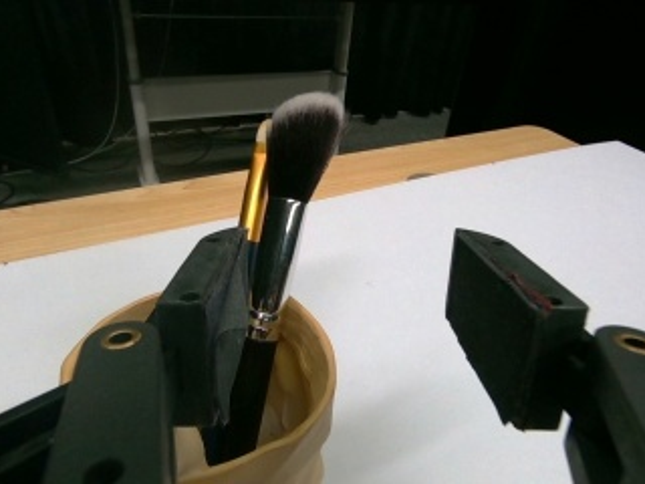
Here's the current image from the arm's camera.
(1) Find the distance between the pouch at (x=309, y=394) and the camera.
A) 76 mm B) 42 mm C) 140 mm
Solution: C
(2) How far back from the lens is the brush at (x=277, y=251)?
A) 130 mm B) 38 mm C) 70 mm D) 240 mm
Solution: A
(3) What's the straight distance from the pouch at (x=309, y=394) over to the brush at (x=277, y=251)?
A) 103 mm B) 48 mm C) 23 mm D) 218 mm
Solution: B
